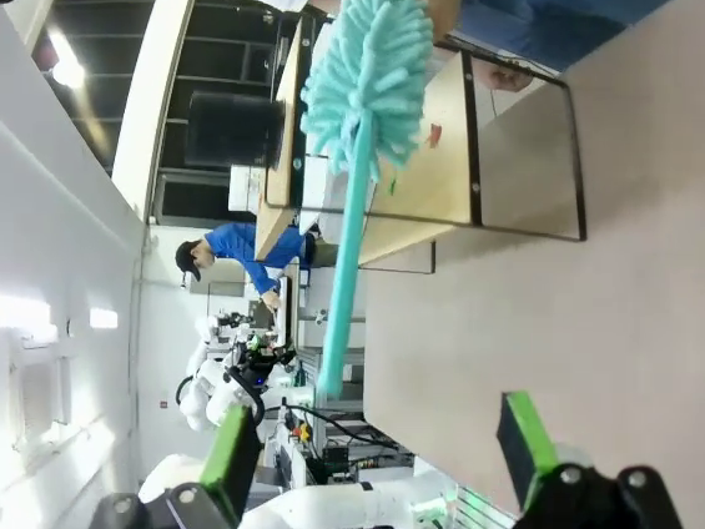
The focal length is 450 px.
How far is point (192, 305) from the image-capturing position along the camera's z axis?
598.9cm

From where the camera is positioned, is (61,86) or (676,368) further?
(61,86)

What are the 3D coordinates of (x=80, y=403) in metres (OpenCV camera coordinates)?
(-2.501, 1.251, 3.464)

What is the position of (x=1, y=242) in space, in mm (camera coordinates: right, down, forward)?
(-2062, -151, 2078)

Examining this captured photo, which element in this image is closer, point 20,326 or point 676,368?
point 676,368

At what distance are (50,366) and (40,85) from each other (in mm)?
2026

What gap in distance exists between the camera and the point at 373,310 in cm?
116.5

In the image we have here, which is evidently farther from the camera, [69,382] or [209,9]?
[209,9]

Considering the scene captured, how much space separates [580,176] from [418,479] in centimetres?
83.0

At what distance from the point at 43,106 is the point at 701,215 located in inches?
129.10

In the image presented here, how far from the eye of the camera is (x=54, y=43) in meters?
4.553

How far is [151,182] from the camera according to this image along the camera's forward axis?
5.768m

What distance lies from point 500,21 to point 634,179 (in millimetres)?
409

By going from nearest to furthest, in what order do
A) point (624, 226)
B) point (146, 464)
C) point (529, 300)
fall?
1. point (624, 226)
2. point (529, 300)
3. point (146, 464)

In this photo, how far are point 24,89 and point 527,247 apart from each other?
2.839 m

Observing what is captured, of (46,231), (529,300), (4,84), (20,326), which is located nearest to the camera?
(529,300)

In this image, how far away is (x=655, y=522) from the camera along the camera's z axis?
0.069 meters

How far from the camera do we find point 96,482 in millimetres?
3645

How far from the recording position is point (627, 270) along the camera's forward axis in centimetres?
40.8

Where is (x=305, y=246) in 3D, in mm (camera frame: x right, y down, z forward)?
(-283, -109, 2679)

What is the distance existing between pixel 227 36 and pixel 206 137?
6879 millimetres

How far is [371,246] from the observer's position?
0.713m

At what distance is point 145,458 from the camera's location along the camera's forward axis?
5.433 metres
